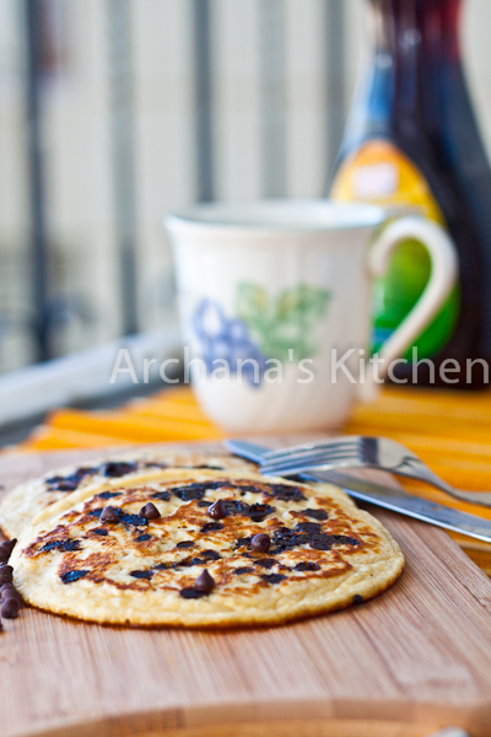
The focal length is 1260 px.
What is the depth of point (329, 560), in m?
0.391
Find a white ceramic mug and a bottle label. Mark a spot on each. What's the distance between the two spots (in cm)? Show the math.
White ceramic mug: at (293, 306), depth ≈ 51.3 cm
Bottle label: at (409, 258), depth ≈ 56.1 cm
Offset across the image ≈ 5.8 cm
Depth offset = 56.1 - 51.3 = 4.8 cm
Distance = √(offset across the image² + depth offset²) = √(5.8² + 4.8²) = 7.5 cm
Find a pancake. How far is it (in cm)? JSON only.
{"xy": [205, 550], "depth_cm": 39.6}
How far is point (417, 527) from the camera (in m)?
0.424
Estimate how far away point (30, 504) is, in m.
0.435
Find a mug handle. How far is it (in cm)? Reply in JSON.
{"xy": [425, 300], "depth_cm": 52.8}
